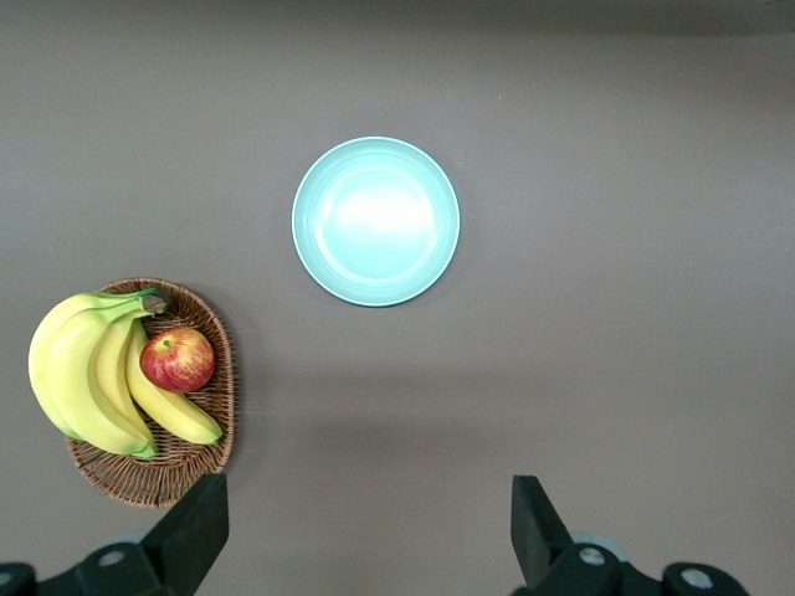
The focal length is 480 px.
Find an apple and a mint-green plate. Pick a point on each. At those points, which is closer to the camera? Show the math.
Apple: pixel (178, 359), depth ≈ 52.5 cm
Mint-green plate: pixel (377, 222), depth ≈ 58.0 cm
Comparison: 52.5 < 58.0
Closer: apple
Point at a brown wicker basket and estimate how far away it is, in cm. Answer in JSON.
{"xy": [153, 483], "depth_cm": 59.3}
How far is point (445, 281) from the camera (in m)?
0.594
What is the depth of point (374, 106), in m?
0.580
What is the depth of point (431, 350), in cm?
59.9
